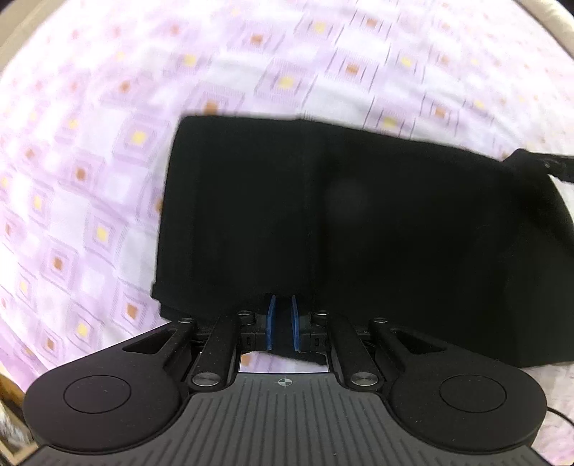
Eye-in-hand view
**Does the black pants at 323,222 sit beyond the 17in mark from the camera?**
No.

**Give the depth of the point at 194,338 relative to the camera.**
8.7cm.

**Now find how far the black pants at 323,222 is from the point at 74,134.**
24.4cm.

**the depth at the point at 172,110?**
19.4cm.

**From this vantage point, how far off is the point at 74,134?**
18.3cm.

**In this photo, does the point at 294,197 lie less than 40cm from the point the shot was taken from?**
Yes.

